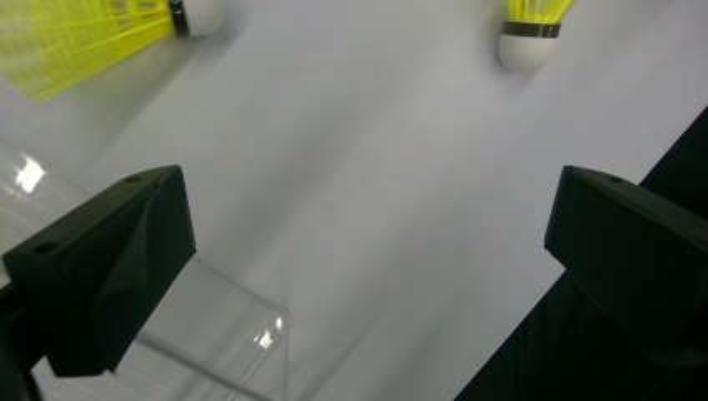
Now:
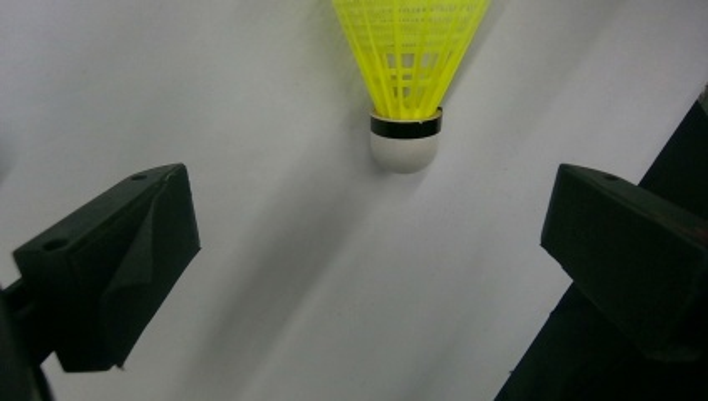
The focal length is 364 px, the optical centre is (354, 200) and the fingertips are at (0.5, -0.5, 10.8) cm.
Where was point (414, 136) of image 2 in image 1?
[540, 35]
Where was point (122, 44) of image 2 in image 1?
out of view
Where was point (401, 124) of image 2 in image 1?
[532, 24]
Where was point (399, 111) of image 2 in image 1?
[533, 15]
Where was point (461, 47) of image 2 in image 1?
out of view
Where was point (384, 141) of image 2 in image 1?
[513, 39]
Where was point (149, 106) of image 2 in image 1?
out of view
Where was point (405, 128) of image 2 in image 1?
[534, 28]
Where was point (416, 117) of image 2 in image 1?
[546, 20]
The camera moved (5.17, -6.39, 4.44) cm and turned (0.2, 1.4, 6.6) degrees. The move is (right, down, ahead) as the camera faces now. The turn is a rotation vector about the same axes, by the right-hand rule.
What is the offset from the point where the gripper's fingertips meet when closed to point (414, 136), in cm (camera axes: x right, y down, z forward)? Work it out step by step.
Match in image 1: (540, 35)
Lens distortion: small
With the camera's turn undone = (540, 35) rotated by (-0.2, -1.4, -6.6) degrees = (509, 19)
Parallax in y = 19 − 136 = -117 px
Pixels from centre = 19 − 200 = -181 px
Depth = (focal length × move down − pixels from centre × move ahead) ÷ parallax = (364 × (-6.39) − (-181) × 4.44) ÷ (-117) = (-2325.96 − (-803.64)) ÷ (-117) = -1522.32 ÷ (-117) = 13.0 cm
Right of the camera = (x − centre x) × depth ÷ focal length = (414 − 354) × 13.0 ÷ 364 = 2.1 cm
Down from the camera = (y − centre y) × depth ÷ focal length = (136 − 200) × 13.0 ÷ 364 = -2.3 cm
From the fingertips = (right, down, depth) − fingertips = (2.1, -2.3, 13.0) − (0.5, -0.5, 10.8) = (1.6, -1.8, 2.2) cm
Between the fingers? no
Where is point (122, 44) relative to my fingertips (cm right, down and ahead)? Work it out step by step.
Match in image 1: out of view, so can't triangulate
Estimated depth ≈ 12.6 cm
Right of the camera = (x − centre x) × depth ÷ focal length = (122 − 354) × 12.6 ÷ 364 = -8.0 cm
Down from the camera = (y − centre y) × depth ÷ focal length = (44 − 200) × 12.6 ÷ 364 = -5.4 cm
From the fingertips = (right, down, depth) − fingertips = (-8.0, -5.4, 12.6) − (0.5, -0.5, 10.8) = (-8.5, -4.9, 1.8) cm
Between the fingers? no
